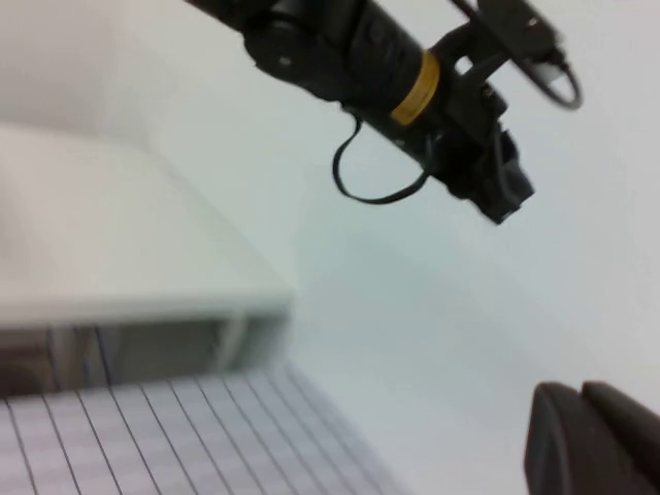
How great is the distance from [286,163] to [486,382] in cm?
48.9

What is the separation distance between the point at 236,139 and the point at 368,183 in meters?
0.369

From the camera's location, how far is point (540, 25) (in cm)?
42.9

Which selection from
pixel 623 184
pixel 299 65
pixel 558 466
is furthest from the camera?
pixel 623 184

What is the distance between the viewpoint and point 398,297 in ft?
2.660

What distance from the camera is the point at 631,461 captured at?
3.39 inches

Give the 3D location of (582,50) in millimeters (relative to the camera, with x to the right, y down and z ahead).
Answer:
(255, -201, 616)

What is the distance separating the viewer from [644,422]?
9.6 cm

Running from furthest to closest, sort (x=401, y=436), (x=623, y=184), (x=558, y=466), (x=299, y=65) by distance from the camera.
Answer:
1. (x=401, y=436)
2. (x=623, y=184)
3. (x=299, y=65)
4. (x=558, y=466)

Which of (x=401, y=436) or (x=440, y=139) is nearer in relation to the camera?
(x=440, y=139)

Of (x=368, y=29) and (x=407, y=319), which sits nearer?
(x=368, y=29)

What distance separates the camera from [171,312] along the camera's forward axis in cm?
90.6

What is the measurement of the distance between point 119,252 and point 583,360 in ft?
2.190

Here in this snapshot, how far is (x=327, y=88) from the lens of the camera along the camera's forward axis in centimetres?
40.8

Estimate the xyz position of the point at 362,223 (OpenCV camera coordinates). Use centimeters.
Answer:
(5.7, -4.4, 86.8)

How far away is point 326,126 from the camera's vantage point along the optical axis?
93.3 cm

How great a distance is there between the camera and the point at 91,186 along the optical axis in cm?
113.2

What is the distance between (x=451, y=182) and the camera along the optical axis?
1.603 ft

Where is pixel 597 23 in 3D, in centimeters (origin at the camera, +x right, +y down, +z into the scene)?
(26.5, -22.3, 60.5)

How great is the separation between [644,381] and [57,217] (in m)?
0.844

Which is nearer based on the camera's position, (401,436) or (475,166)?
(475,166)

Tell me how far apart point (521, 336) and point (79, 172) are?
34.06 inches

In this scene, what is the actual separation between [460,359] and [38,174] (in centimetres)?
80.3
